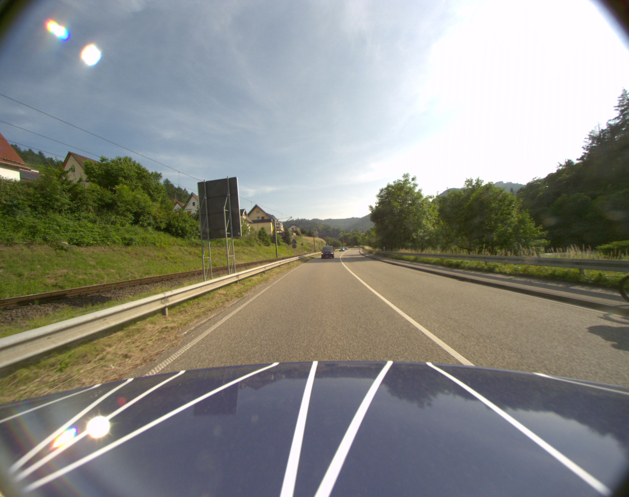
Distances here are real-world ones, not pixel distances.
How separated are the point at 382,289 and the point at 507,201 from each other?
34.5 meters

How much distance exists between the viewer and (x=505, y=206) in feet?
102

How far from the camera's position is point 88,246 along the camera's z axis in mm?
17080

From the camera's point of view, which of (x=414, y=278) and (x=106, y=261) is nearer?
(x=414, y=278)

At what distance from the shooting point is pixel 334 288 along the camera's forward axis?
9.27 metres

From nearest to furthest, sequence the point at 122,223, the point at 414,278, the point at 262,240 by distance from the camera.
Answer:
the point at 414,278, the point at 122,223, the point at 262,240

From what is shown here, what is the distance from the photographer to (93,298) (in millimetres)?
9072

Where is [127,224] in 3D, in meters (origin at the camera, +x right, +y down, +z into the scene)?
(-18.37, -2.56, 21.57)

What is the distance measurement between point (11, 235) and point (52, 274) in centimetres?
419

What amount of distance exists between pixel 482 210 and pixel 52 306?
42.9m

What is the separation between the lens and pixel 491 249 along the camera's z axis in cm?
3096

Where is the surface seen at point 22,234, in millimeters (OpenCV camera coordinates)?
(-18404, -1022, 13866)

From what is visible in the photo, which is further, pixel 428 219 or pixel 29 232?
pixel 428 219

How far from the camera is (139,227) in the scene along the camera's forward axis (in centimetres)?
2317

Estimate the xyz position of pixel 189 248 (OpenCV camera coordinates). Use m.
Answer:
(-15.37, -0.34, 26.99)

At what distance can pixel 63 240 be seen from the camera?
602 inches

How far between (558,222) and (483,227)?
58819 mm

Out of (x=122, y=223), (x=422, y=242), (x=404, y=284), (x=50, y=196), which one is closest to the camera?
(x=404, y=284)

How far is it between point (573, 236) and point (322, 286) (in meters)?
89.6

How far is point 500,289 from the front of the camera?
794 centimetres

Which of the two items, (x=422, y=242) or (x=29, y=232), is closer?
(x=29, y=232)

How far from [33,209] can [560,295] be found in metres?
28.3

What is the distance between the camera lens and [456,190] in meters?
38.2
